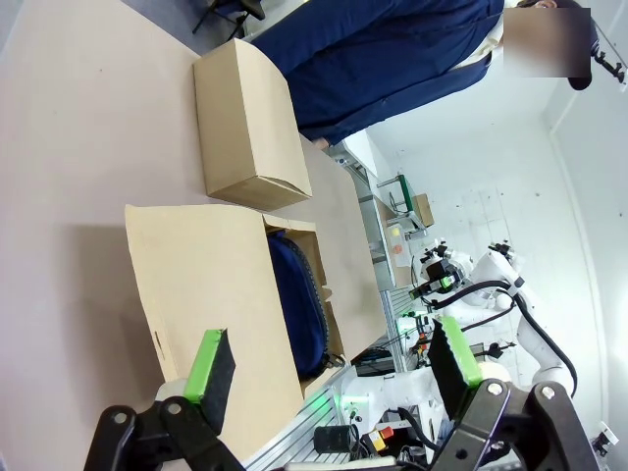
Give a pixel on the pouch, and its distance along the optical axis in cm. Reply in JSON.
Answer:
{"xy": [299, 304], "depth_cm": 50.8}

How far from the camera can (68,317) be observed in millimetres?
255

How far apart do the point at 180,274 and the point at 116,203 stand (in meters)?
0.121

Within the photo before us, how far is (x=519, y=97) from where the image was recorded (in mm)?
3081

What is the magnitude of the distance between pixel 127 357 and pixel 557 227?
4019mm

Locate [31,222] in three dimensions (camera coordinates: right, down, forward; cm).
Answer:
(-24.4, -1.6, 23.9)

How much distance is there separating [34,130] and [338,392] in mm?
1066

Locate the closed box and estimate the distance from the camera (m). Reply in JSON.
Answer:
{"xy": [246, 128], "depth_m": 0.457}

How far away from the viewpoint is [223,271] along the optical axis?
34.6 centimetres

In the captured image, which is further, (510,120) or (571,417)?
(510,120)

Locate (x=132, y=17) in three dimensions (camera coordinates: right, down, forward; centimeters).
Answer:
(-25.7, -31.8, 38.9)

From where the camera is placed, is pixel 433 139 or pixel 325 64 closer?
pixel 325 64

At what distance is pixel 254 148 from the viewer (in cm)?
45.7

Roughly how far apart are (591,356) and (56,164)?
4231 mm

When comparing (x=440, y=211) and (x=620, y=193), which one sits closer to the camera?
(x=620, y=193)

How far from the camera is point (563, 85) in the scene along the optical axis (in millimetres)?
2856

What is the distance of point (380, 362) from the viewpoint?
265.6cm

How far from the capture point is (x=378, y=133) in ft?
11.862

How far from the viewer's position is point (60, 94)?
278 mm
